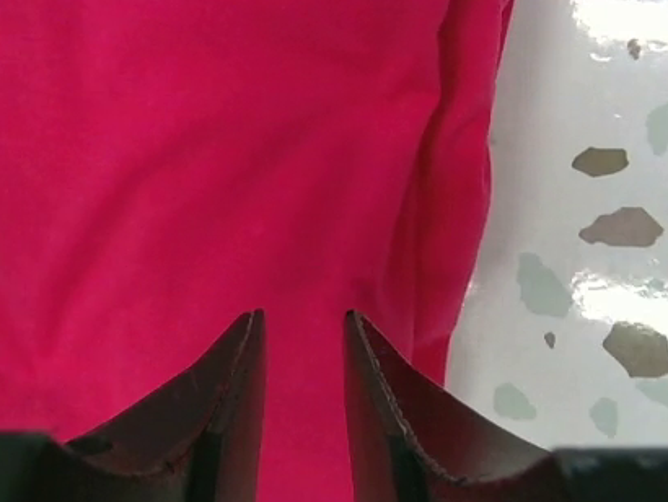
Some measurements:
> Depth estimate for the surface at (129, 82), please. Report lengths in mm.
166
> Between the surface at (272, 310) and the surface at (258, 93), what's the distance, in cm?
6.2
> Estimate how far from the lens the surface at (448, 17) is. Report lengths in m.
0.149
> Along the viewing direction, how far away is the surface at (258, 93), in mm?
163
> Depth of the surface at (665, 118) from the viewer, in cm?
17.2
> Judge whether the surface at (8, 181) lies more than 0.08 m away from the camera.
yes
